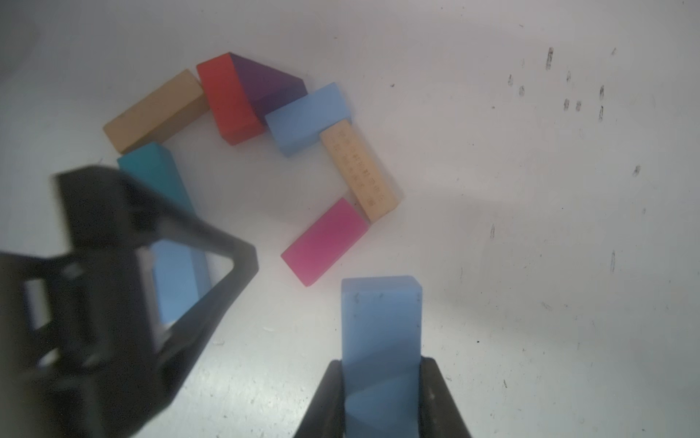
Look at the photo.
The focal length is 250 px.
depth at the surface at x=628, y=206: 19.1cm
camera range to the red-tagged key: not in the image
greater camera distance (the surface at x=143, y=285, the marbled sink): marbled sink not found
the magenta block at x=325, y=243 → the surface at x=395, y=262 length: 5.5cm
